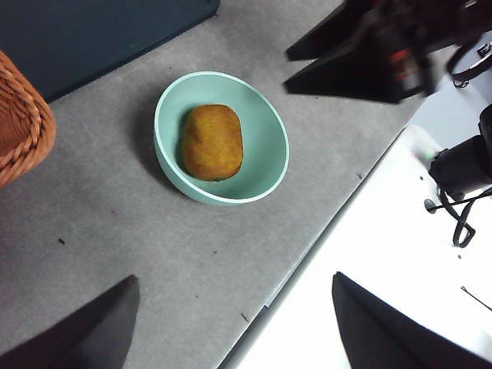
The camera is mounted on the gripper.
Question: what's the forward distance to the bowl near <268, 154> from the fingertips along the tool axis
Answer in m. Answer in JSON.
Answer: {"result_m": 0.231}

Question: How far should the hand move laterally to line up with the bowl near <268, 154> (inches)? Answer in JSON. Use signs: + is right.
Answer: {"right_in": 1.1}

